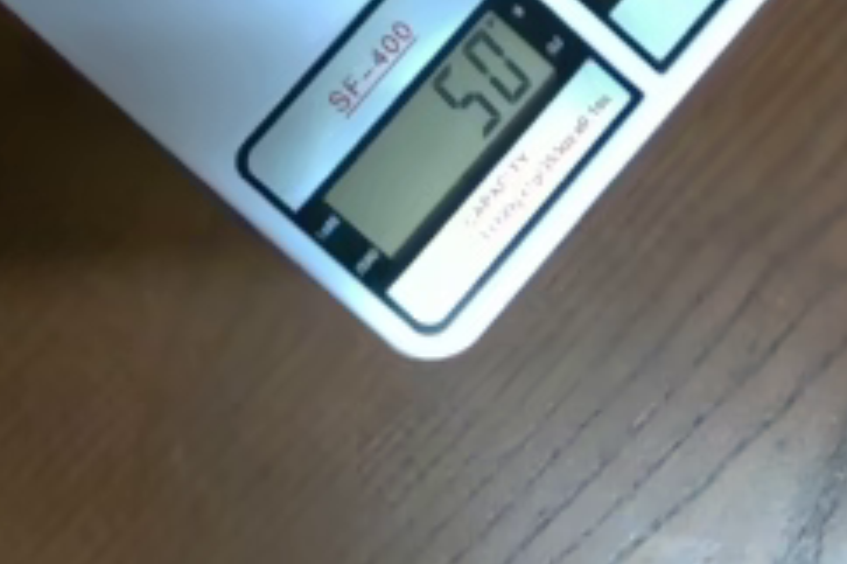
How long is the display?
Roughly 52 mm.
How wide do my fingers need to spread to hold the display?
Roughly 20 mm.
